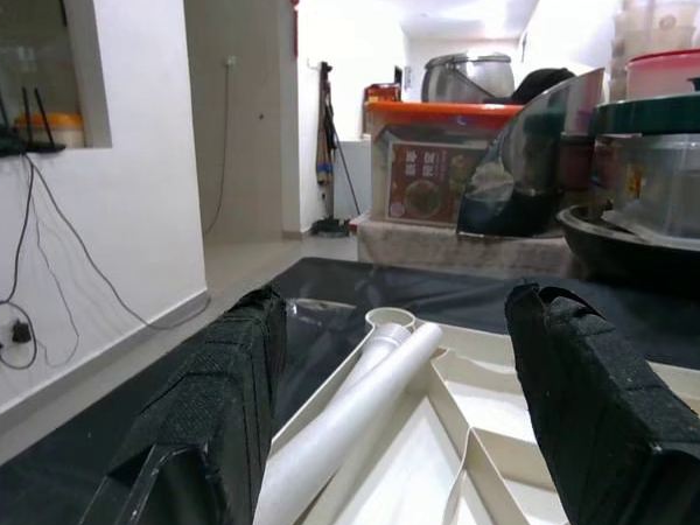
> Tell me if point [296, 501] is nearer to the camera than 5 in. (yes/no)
no
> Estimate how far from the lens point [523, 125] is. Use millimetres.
The depth is 972 mm.
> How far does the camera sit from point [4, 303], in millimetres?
I'd say 1327 mm.
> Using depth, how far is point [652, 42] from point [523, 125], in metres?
It comes to 0.400 m.
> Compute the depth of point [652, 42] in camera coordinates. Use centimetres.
Point [652, 42] sits about 105.6 cm away.
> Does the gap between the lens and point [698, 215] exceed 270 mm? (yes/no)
yes
